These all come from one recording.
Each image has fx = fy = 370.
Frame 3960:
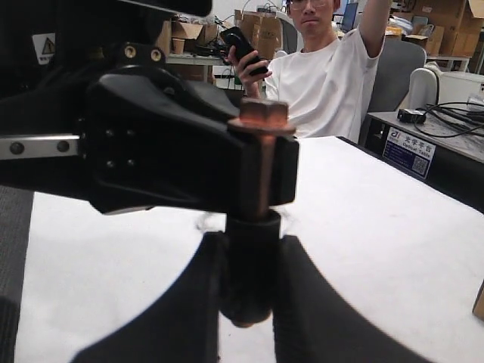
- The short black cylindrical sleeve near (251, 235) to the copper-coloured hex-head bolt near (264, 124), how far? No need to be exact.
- 3 cm
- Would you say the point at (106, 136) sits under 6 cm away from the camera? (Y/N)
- N
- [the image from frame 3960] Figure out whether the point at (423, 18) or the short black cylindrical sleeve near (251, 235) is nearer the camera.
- The short black cylindrical sleeve near (251, 235)
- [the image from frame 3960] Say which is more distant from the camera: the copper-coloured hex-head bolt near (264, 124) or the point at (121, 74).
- The point at (121, 74)
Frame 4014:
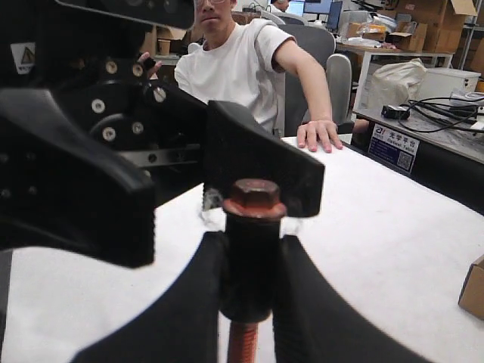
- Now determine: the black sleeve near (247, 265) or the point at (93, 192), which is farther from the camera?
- The black sleeve near (247, 265)
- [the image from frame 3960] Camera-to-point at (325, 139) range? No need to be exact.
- 79 cm
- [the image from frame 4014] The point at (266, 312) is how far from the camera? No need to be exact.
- 11 cm
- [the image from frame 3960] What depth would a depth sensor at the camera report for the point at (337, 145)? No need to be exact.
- 76 cm
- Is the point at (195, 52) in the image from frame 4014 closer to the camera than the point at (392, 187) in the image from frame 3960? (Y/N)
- N
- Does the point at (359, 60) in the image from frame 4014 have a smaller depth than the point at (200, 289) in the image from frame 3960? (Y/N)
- N
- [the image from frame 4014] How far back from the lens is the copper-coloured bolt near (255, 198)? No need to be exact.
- 11 cm
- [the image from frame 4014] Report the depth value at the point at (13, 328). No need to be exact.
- 30 cm
